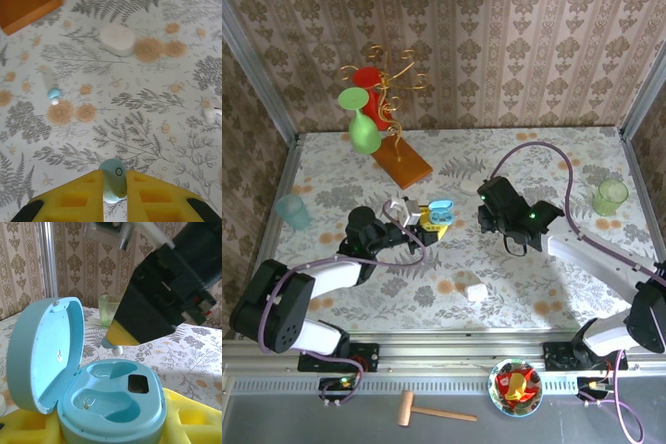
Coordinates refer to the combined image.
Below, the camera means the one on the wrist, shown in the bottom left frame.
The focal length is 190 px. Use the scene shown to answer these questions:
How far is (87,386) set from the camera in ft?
0.251

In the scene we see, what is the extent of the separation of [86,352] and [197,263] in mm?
371

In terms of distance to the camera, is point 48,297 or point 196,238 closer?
point 196,238

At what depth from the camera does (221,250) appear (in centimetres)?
14.4

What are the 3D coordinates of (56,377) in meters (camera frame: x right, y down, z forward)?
(-0.025, 0.020, 0.085)

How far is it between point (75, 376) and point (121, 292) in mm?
690

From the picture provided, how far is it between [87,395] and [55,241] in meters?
0.812

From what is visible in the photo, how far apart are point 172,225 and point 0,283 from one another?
1.929 feet

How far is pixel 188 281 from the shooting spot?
133 mm

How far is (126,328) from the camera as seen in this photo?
17.0cm

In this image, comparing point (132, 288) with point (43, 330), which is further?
point (132, 288)

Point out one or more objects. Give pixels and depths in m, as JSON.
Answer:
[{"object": "charging case", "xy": [108, 407], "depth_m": 0.069}]

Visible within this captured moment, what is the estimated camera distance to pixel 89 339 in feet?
1.759

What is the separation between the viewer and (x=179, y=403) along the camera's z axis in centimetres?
7.1

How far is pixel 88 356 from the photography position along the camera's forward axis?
1.520 feet

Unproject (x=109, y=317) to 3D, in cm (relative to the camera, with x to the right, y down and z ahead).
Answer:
(-0.3, -4.7, 57.9)

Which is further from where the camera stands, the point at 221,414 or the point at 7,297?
the point at 7,297

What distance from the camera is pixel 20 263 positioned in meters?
0.669
